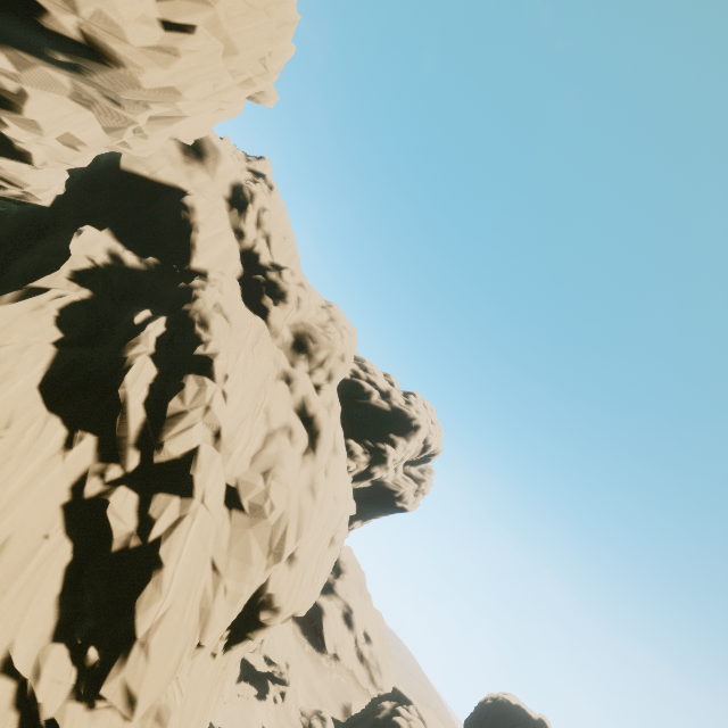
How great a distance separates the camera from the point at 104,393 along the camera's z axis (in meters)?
16.6

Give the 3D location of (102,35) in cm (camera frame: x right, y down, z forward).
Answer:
(-754, -947, 1051)

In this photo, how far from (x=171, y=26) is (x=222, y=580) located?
21.0 meters

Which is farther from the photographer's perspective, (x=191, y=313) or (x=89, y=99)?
(x=191, y=313)

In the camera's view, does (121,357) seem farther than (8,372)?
Yes

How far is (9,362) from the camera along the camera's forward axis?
45.7 feet

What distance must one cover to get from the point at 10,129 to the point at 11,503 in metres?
14.6

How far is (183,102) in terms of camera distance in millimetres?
13922

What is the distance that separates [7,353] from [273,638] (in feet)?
207

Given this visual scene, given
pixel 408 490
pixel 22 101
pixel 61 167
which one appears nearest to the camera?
pixel 22 101

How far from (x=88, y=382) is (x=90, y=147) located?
11038 millimetres

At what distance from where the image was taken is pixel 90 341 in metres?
17.9

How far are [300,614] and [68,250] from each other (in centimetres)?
2628

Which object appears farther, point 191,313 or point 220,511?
point 191,313

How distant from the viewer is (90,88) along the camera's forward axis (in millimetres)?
13617

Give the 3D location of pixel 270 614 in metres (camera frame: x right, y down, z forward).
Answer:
(-5.46, 14.59, 21.17)

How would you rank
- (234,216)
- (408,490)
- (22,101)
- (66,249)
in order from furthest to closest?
(408,490) → (234,216) → (66,249) → (22,101)

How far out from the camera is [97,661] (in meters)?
12.2

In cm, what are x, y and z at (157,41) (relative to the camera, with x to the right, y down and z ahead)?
(-649, -1013, 1144)

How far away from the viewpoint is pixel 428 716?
55.8 meters

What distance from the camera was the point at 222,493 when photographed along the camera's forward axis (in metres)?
18.3

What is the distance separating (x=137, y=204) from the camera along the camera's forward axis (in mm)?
24859

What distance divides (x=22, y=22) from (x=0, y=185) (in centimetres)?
1157
